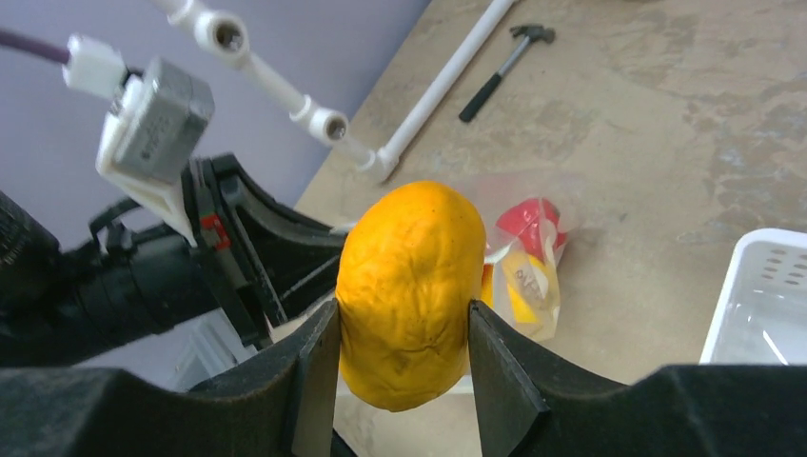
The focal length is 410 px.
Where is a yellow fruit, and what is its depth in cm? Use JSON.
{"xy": [413, 252], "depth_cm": 13.6}
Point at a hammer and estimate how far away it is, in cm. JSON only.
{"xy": [536, 32], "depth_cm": 56.0}
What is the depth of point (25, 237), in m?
0.178
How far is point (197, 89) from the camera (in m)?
0.180
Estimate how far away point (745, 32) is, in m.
0.425
